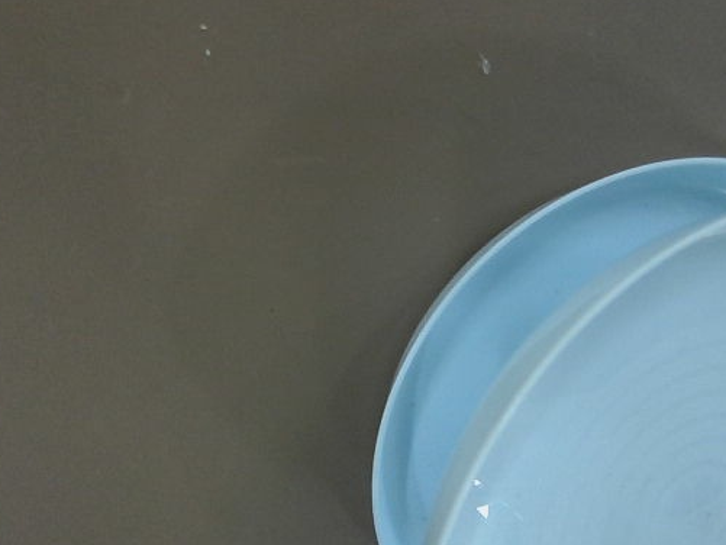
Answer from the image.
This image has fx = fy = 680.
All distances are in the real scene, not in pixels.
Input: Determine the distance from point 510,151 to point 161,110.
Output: 3.9 inches
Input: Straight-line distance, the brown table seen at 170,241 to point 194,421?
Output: 2.2 inches
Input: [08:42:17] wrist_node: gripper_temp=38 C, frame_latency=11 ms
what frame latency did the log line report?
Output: the frame latency was 11 ms.
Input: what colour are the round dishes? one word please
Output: blue
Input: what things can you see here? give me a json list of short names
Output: ["round plastic dish", "smaller round piece overlapping the dish", "plain flat surface"]
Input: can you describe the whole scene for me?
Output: two round light blue pieces, like plates or shallow dishes, overlap in the lower right corner and run out of the frame. the rest of the view is a plain dark grey-brown surface with a few tiny pale specks on it.
